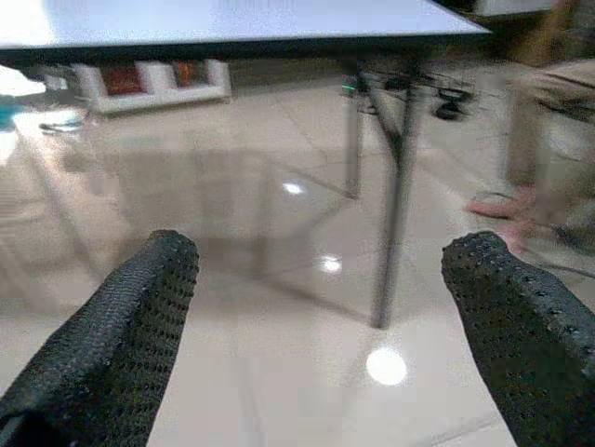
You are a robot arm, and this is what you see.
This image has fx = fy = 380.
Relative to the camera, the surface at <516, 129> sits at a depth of 1.13 m.
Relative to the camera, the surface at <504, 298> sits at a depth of 0.08 m.
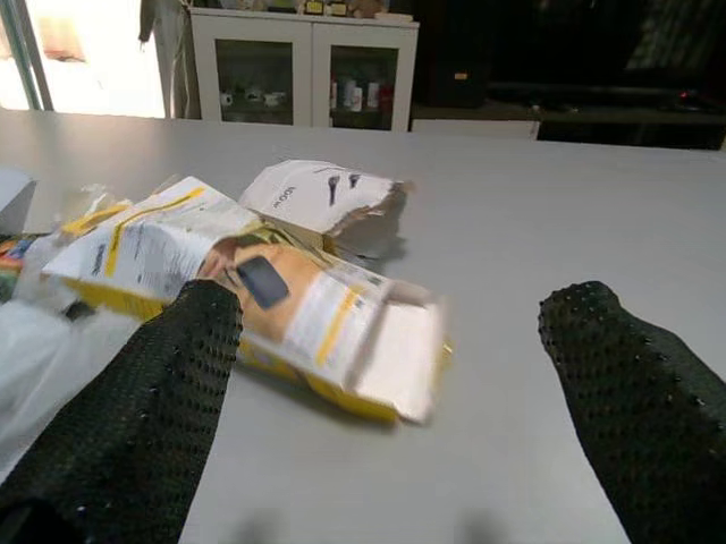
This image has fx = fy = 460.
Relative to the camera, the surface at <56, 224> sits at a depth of 0.26 m.
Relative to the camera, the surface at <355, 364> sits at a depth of 0.20 m.
